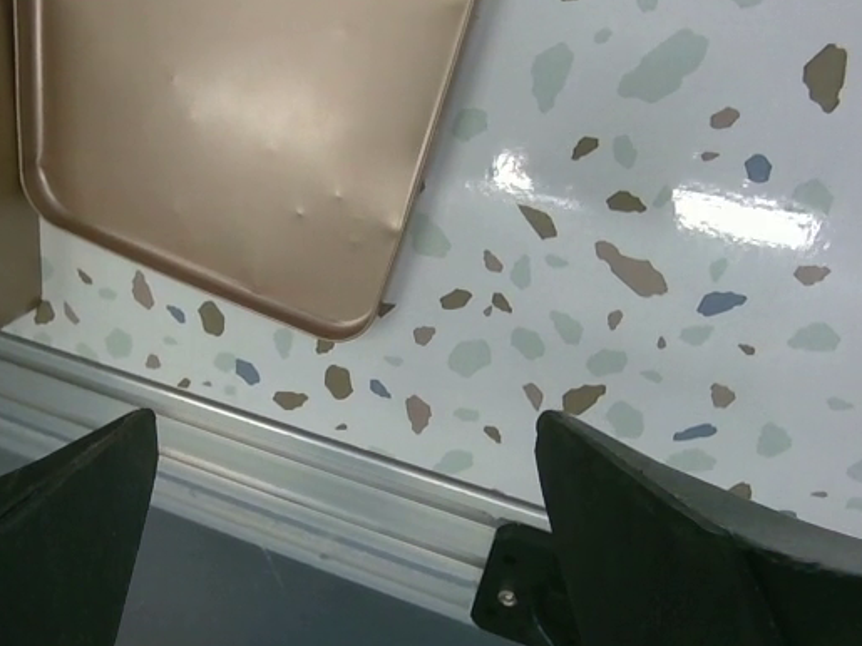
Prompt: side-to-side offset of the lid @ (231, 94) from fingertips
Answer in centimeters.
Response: 4.8 cm left.

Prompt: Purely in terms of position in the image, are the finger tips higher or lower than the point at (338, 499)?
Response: Higher.

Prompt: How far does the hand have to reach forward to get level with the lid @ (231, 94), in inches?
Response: 6.6 in.

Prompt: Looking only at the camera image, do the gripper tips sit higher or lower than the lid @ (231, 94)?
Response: Lower.

